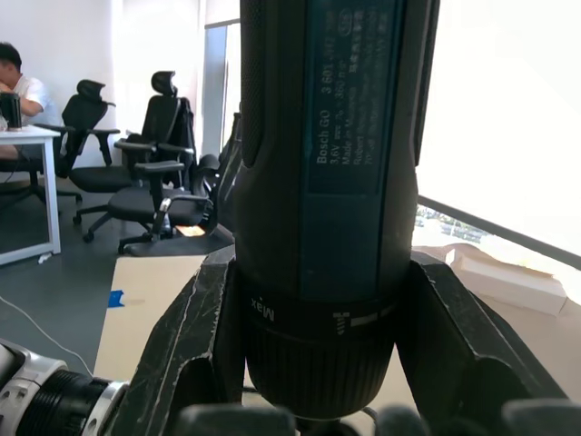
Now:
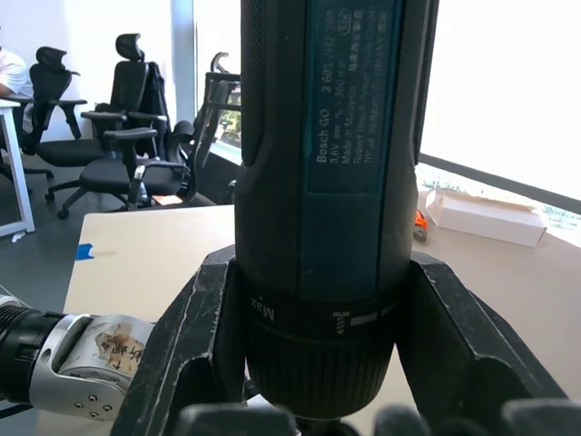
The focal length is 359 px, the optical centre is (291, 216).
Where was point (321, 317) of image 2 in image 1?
on the gripper
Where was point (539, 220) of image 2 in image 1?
[561, 288]
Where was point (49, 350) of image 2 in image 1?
[95, 420]
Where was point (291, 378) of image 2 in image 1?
on the gripper
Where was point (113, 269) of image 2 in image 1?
[142, 319]
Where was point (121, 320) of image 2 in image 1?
hidden
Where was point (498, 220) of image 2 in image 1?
[519, 285]
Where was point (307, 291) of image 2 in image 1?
on the gripper
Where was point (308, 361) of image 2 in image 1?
on the gripper
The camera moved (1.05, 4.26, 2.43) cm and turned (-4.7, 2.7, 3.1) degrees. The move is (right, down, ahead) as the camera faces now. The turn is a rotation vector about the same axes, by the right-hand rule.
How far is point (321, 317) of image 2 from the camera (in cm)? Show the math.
Same point in image 1: it moves with the camera, so can't triangulate
Depth by eye ≈ 7.0 cm
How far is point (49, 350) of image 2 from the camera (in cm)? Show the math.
Same point in image 1: (95, 420)
Lens distortion: small
With the camera's turn undone = (95, 420) rotated by (4.7, -2.7, -3.1) degrees = (92, 398)
Shift in y = 398 - 350 = 48 px
Pixels from centre = 398 - 216 = 182 px
Depth = (focal length · move down - pixels from centre · move ahead) / shift = (359 · 4.26 - 182 · 2.43) / 48 = (1529.34 - 442.26) / 48 = 1087.08 / 48 = 22.6 cm
